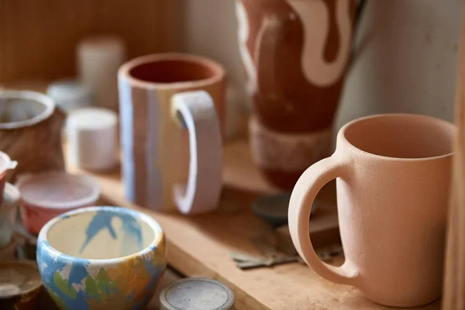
Input: Determine whether the mug handle at x=304, y=214 is narrower than 29 millimetres.
Output: no
Input: Before I do anything, I need to know how wide the handmade ceramic mug at x=384, y=207 is. In mm, please. Roughly is fine.
Output: about 96 millimetres
Input: What's the depth of the mug handle at x=304, y=214 in this frame, in mm? Roughly is fine.
Output: about 671 millimetres
Input: What's the 3D distance the handmade ceramic mug at x=384, y=207 to the mug handle at x=304, y=214, in mm? Roughly is fine.
Output: about 49 millimetres
